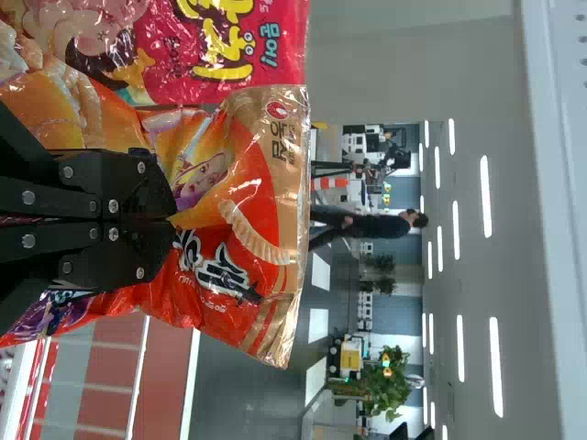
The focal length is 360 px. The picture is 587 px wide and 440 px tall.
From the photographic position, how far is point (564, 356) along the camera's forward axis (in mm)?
185

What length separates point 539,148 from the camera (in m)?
0.212

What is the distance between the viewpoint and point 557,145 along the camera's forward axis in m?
0.211

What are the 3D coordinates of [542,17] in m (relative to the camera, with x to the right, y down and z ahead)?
(0.158, -0.130, 0.231)

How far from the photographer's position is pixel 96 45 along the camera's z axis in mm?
227

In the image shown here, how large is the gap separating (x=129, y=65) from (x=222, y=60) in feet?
0.202

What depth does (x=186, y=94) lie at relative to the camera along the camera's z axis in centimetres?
25.9

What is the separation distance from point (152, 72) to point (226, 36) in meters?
0.057

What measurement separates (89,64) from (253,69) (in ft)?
0.353

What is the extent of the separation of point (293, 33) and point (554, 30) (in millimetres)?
173

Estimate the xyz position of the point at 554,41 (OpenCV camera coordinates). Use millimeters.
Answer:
(162, -112, 226)

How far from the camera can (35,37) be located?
8.58 inches

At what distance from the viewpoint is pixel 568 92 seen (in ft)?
0.710

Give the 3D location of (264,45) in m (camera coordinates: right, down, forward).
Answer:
(-0.024, -0.127, 0.263)

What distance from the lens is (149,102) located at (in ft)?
0.839

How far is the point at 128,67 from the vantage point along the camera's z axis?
0.238m

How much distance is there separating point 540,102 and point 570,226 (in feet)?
0.258

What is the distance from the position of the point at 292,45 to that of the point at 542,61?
0.168 metres
